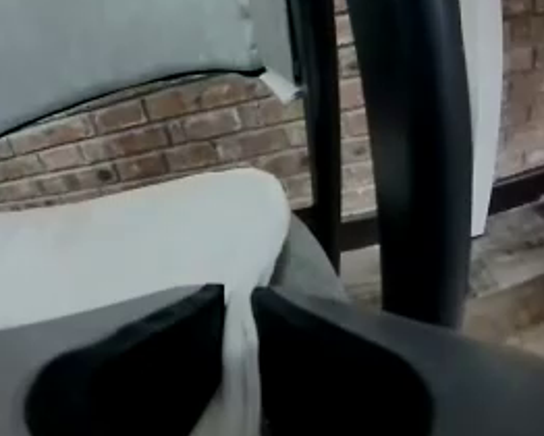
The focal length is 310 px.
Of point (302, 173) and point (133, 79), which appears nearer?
point (133, 79)

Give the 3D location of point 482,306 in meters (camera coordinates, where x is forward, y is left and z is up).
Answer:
(0.589, -0.414, -0.190)

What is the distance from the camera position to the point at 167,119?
55.4 centimetres

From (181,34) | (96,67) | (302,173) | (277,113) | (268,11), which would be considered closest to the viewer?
(268,11)

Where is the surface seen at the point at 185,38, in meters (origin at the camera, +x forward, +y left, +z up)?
(0.257, 0.081, 0.170)

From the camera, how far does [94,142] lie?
0.578 m

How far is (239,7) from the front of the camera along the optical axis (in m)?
0.198

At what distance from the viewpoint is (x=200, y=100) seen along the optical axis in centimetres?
53.4

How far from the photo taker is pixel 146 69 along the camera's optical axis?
0.295m

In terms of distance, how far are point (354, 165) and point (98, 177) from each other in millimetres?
556

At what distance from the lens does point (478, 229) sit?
69.4 cm

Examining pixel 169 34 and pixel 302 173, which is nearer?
pixel 169 34

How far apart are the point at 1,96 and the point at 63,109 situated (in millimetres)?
82

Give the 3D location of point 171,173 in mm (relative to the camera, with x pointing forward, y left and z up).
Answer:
(633, 211, 89)

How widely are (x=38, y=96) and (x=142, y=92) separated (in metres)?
0.241

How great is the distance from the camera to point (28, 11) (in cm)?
24.5

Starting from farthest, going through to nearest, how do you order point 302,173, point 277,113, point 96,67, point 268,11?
point 302,173
point 277,113
point 96,67
point 268,11

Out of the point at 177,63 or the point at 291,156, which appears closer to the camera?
the point at 177,63

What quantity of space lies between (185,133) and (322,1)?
0.492m

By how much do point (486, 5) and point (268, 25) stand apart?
45.8 centimetres

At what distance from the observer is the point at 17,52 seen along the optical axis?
0.263 meters

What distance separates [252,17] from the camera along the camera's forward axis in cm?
19.4

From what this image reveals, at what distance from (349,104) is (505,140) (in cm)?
38.7
